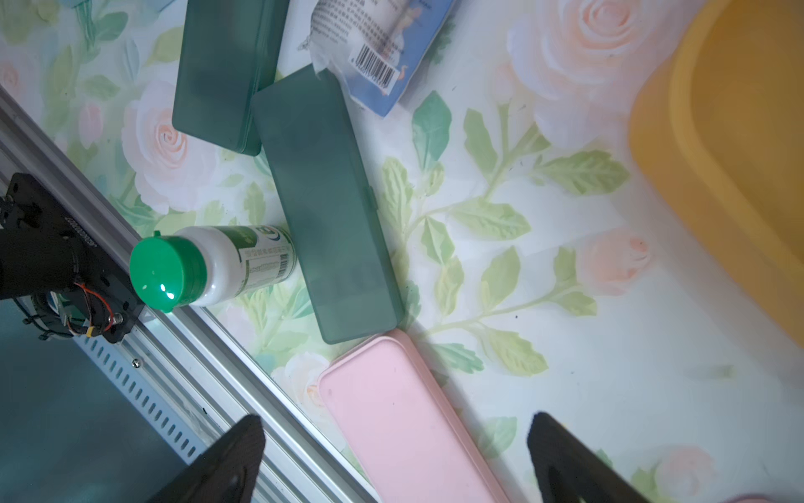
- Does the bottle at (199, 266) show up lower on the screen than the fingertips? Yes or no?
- No.
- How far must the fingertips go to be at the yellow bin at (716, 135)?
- 9.9in.
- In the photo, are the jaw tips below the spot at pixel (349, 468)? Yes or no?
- No.
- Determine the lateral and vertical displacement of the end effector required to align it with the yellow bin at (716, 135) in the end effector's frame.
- Right: 7.9in, up: 3.0in.
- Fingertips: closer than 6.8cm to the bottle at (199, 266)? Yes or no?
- no
